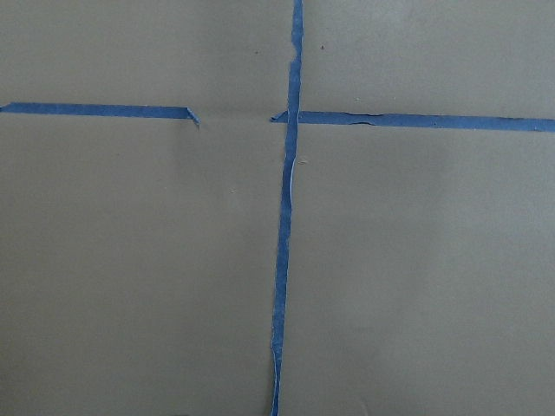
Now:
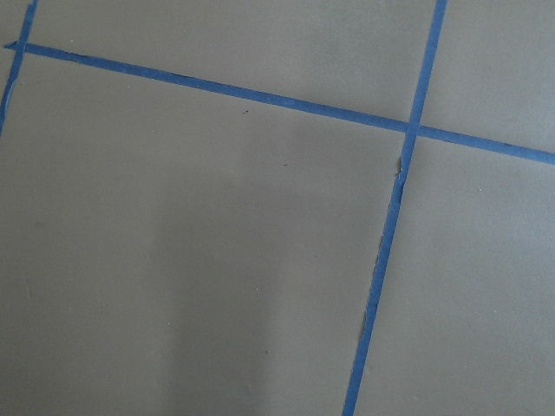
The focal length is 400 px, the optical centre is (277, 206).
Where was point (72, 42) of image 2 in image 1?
[356, 99]
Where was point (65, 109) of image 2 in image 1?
[365, 185]
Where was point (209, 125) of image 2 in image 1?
out of view
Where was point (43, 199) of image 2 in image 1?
[360, 298]
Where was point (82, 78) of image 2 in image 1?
[379, 142]
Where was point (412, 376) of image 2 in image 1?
out of view
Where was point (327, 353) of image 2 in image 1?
out of view
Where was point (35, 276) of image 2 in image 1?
[370, 390]
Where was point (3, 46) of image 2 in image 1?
[268, 120]
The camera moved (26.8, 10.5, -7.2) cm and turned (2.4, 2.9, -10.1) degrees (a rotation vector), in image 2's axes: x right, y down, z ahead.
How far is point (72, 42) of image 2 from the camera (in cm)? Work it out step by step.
Same point in image 1: (356, 99)
Lens distortion: small
Corrected for the turn = (356, 99) rotated by (-2.4, -2.9, 10.1) degrees = (350, 131)
Shift in x = 350 - 72 = 278 px
Pixels from centre = 350 - 277 = 73 px
Depth = (focal length * move right - pixels from centre * move ahead) / shift = (400 * 26.8 - 73 * (-7.2)) / 278 = (10720 - (-525.6)) / 278 = 11245.6 / 278 = 40.5 cm
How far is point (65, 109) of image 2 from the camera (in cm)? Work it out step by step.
Same point in image 1: (365, 185)
Lens distortion: small
Corrected for the turn = (365, 185) rotated by (-2.4, -2.9, 10.1) degrees = (345, 216)
Shift in x = 345 - 65 = 280 px
Pixels from centre = 345 - 277 = 68 px
Depth = (focal length * move right - pixels from centre * move ahead) / shift = (400 * 26.8 - 68 * (-7.2)) / 280 = (10720 - (-489.6)) / 280 = 11209.6 / 280 = 40.0 cm
